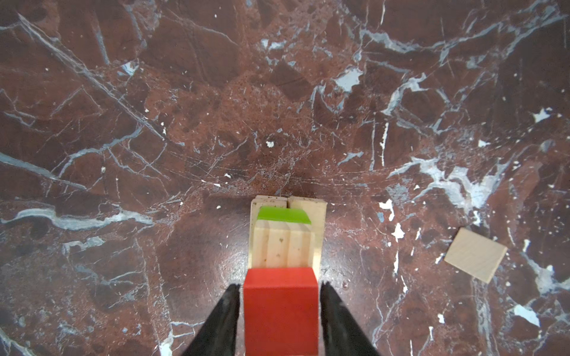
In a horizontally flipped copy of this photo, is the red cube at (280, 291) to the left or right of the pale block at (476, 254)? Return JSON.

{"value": "right"}

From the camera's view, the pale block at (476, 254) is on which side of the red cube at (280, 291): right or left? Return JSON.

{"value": "right"}

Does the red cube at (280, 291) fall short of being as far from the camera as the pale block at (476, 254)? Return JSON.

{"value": "yes"}

